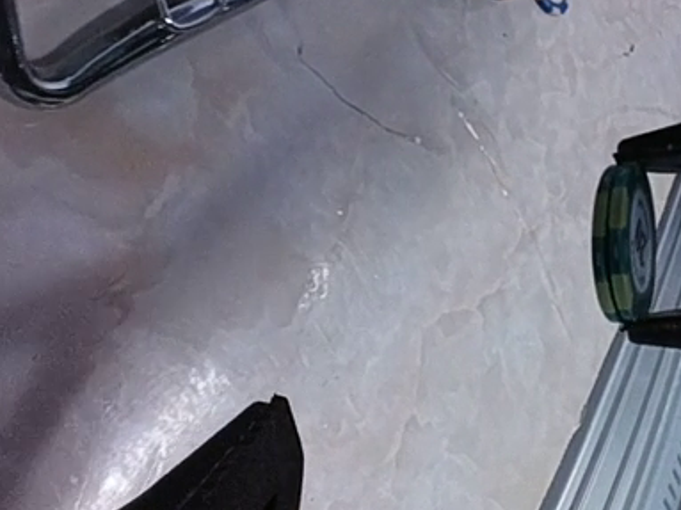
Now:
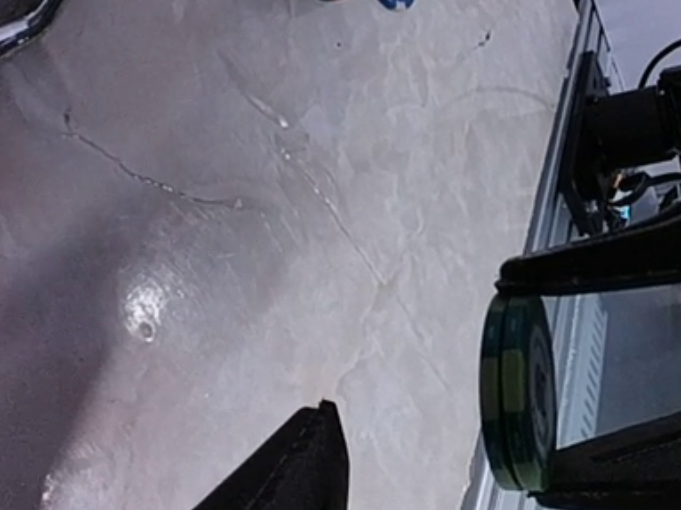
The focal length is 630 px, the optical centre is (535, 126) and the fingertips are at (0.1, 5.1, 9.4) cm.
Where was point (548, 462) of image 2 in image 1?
[641, 303]
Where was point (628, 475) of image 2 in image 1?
out of view
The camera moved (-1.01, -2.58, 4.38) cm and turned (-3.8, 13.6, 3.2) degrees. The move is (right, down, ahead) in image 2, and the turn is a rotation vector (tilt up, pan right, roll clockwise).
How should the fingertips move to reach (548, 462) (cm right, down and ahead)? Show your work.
Match in image 1: (641, 303)
Lens distortion: too large to triangulate
Depth by eye ≈ 10.5 cm
Right of the camera ≈ 0.2 cm
Down from the camera ≈ 6.2 cm
Offset = (right, down, depth) - fingertips = (0.2, 6.2, 10.5) - (0.1, 5.1, 9.4) = (0.1, 1.1, 1.1) cm
Would closing now pinch that exact spot? maybe
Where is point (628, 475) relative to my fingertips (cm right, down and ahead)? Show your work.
Match in image 1: out of view, so can't triangulate
Depth by eye ≈ 10.5 cm
Right of the camera ≈ 1.7 cm
Down from the camera ≈ 6.6 cm
Offset = (right, down, depth) - fingertips = (1.7, 6.6, 10.5) - (0.1, 5.1, 9.4) = (1.6, 1.5, 1.1) cm
Would closing now pinch that exact spot? no
